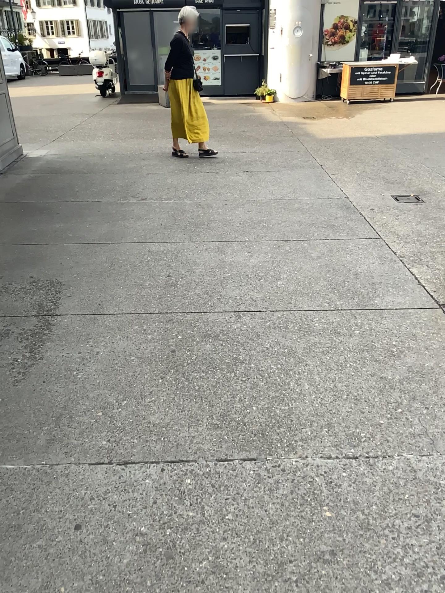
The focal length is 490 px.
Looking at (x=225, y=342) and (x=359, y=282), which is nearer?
(x=225, y=342)

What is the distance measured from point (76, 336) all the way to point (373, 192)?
3505mm

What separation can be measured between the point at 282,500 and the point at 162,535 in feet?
1.36

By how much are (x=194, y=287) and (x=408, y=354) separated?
52.7 inches

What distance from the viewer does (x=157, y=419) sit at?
2041mm

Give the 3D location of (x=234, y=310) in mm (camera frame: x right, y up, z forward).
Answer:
(73, -118, 2850)

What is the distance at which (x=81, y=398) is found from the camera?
7.09 ft

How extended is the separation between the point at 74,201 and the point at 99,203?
285 mm

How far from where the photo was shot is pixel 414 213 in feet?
14.2

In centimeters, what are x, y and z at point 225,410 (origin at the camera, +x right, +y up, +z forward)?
(1, -51, 209)

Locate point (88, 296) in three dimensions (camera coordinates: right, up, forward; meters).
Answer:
(-0.82, -0.04, 3.04)

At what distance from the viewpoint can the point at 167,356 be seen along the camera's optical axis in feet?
8.02

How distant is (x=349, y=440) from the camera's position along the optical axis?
1904mm

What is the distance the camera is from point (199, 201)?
4.75 m

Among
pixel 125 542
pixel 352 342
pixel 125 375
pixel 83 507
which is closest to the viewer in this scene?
pixel 125 542

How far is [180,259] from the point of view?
3525mm

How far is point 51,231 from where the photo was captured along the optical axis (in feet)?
13.4

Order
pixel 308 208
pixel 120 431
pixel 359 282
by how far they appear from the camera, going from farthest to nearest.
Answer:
pixel 308 208 → pixel 359 282 → pixel 120 431

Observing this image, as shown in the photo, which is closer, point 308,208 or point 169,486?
point 169,486

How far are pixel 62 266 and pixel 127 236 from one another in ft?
2.17

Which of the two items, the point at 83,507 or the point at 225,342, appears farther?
the point at 225,342

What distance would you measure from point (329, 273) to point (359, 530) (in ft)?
6.35

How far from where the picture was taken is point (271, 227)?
411 cm
